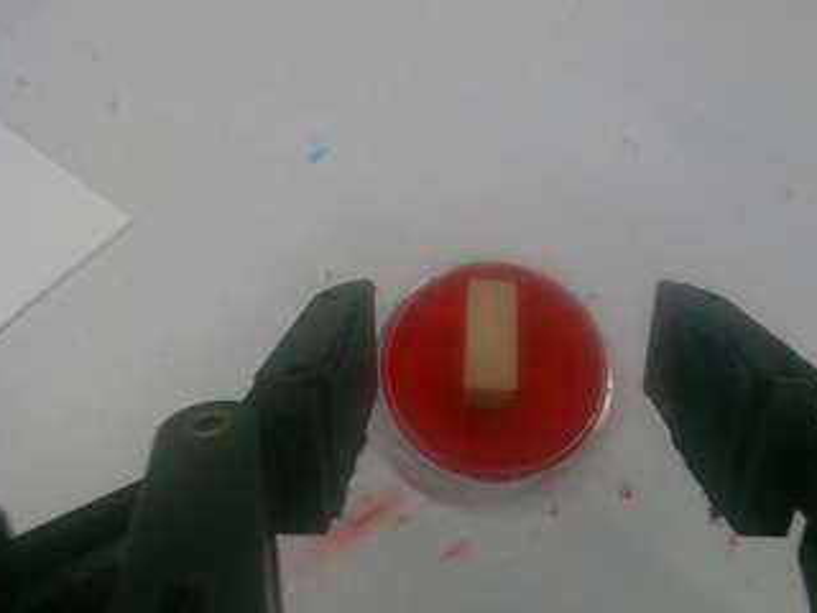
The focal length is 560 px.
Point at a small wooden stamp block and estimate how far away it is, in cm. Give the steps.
Position in the image: (491, 335)
Endpoints: (490, 279), (490, 404)
Apparent size = 404 - 279 = 125 px
True size ~ 3.8 cm
Distance from the camera = focal length * true size / apparent size = 560 * 3.8 / 125 = 17.0 cm
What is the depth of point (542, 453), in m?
0.17
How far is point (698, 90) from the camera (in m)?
0.27
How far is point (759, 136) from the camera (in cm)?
25.8
